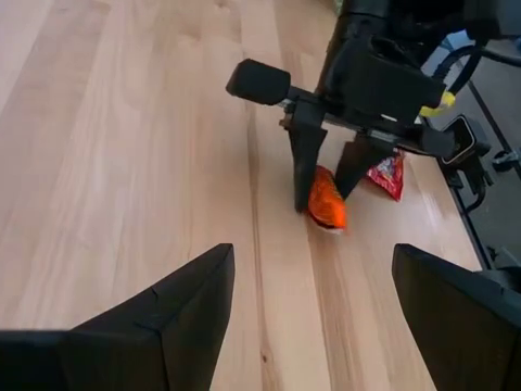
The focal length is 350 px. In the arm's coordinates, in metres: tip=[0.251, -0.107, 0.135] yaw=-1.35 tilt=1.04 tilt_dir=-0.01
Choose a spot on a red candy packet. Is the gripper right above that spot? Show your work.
Red candy packet: pixel (384, 174)
Where the gripper would land: (219, 361)
Offset right in the picture ≈ 0.143 m
Offset up in the picture ≈ 0.183 m
Picture right, in the arm's axes = (cos(yaw), sin(yaw)) = (cos(-1.35), sin(-1.35)) = (0.219, -0.976)
Picture up, in the arm's axes = (-sin(yaw), cos(yaw)) = (0.976, 0.219)
Move = offset right * picture right + offset up * picture up = 0.143 * (0.219, -0.976) + 0.183 * (0.976, 0.219) = (0.210, -0.099) m
Target = tip + move = (0.251, -0.107) + (0.210, -0.099) = (0.461, -0.206) m
Length of the move = sqrt(0.210^2 + (-0.099)^2) = 0.232 m
Lined up (within 0.02 m)? 0.232 >= 0.02, so no
